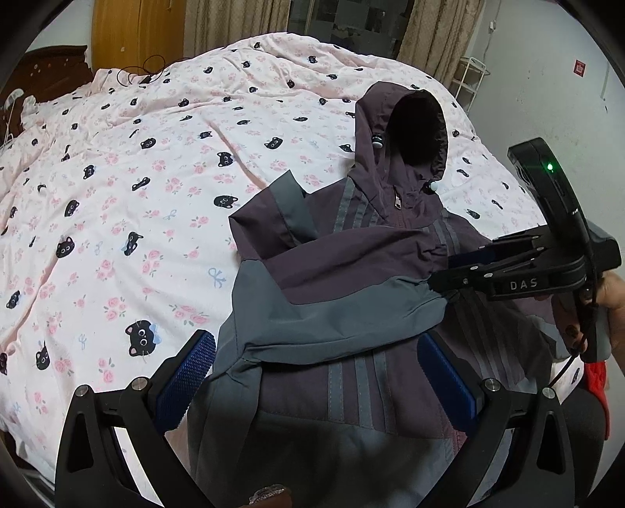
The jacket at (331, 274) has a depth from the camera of 19.3 centimetres.
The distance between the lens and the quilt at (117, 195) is 24.5 centimetres.
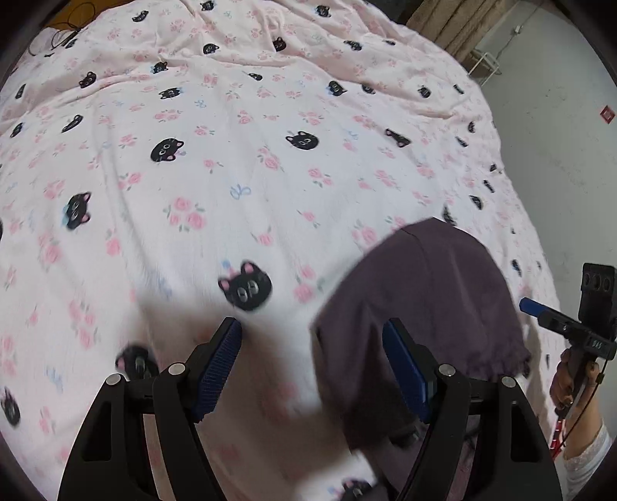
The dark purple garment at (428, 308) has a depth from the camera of 12.8 centimetres.
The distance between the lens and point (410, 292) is 13.1 centimetres.
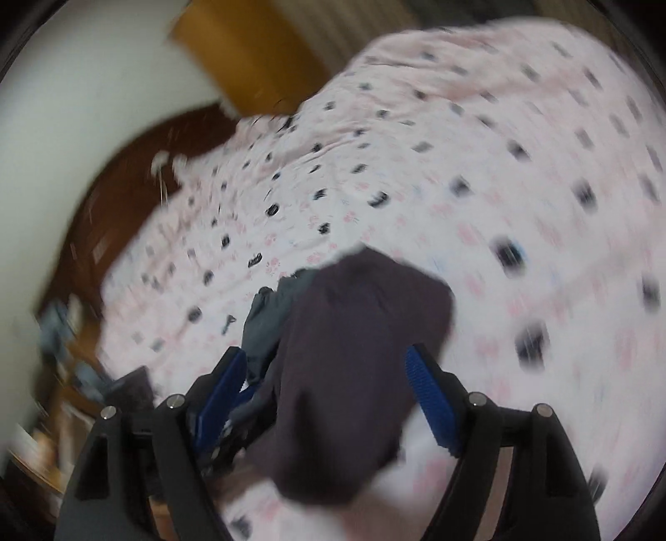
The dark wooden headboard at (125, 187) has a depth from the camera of 98.8 centimetres.
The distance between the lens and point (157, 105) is 104.3 centimetres.
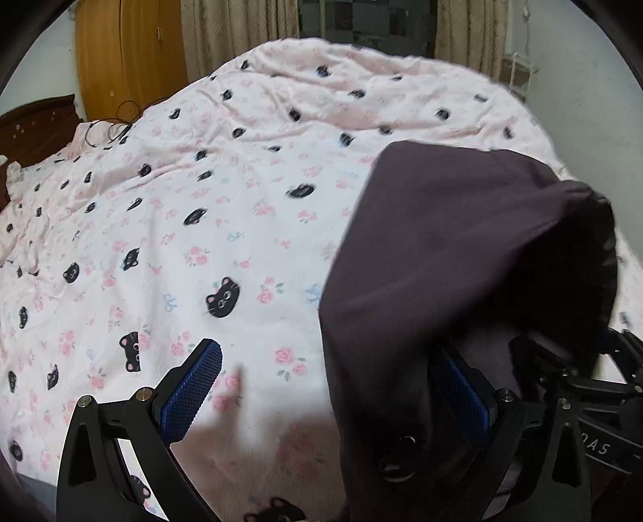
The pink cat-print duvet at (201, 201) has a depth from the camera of 26.9 centimetres.
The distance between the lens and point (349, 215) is 22.6 centimetres.
